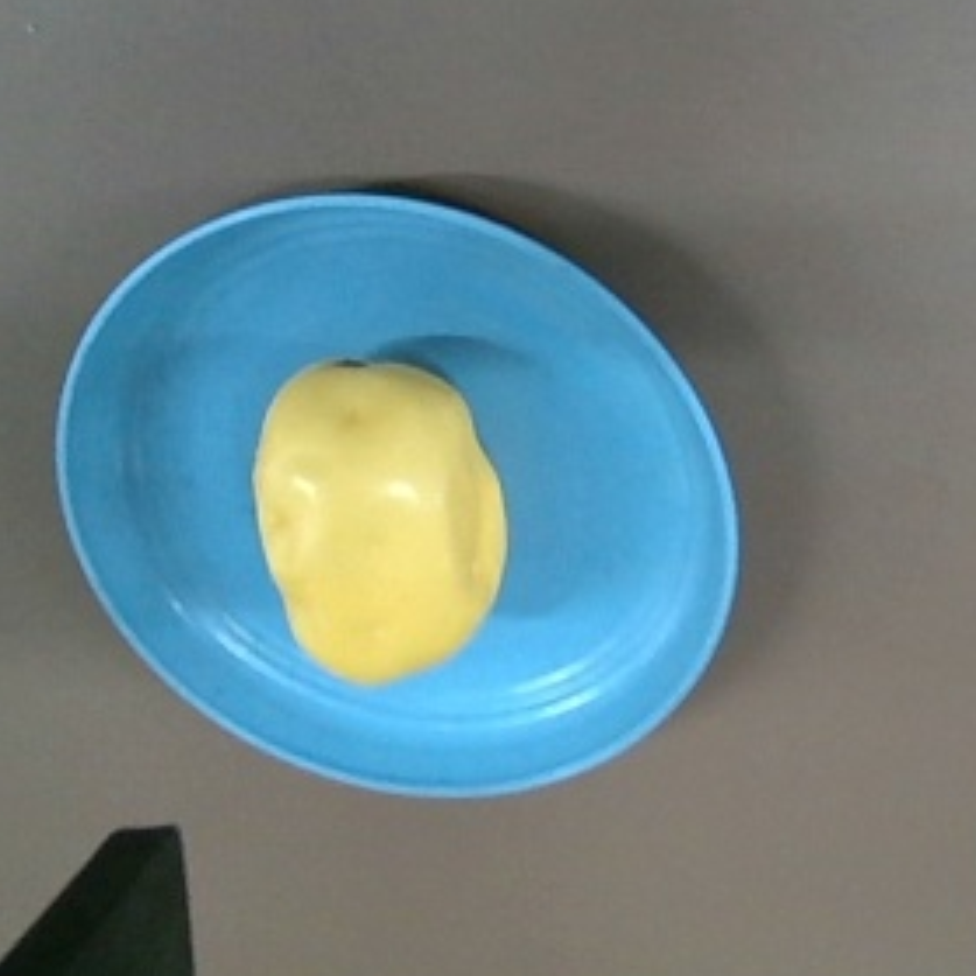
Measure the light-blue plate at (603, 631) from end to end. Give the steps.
Actual size ≈ 20.0 cm
Edge pixels: (83, 337), (712, 652)
Size in pixels = √((712 - 83)² + (652 - 337)²) = 703 px
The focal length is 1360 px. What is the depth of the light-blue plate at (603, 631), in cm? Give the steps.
Distance from the camera = focal length · actual size / size in pixels = 1360 · 20.0 / 703 = 38.7 cm
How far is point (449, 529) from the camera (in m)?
0.358
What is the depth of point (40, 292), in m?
0.399
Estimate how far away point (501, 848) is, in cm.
46.8
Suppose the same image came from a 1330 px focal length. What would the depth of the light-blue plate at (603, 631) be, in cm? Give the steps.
Distance from the camera = focal length · actual size / size in pixels = 1330 · 20.0 / 703 = 37.8 cm
